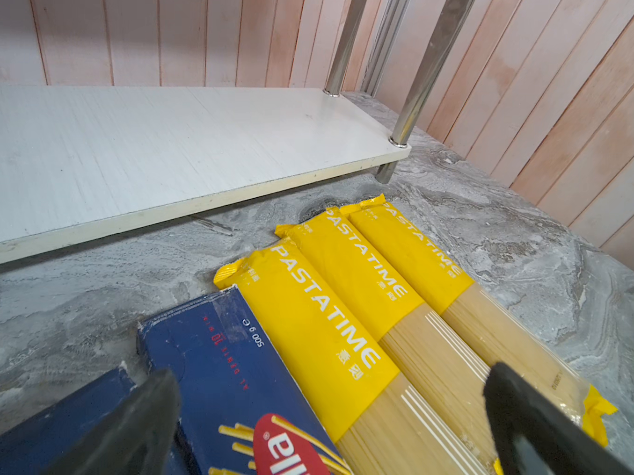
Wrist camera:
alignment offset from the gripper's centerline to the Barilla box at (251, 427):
left 44 mm, then down 93 mm
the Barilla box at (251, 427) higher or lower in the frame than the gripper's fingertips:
lower
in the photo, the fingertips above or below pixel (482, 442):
above
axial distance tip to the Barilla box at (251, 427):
39 mm
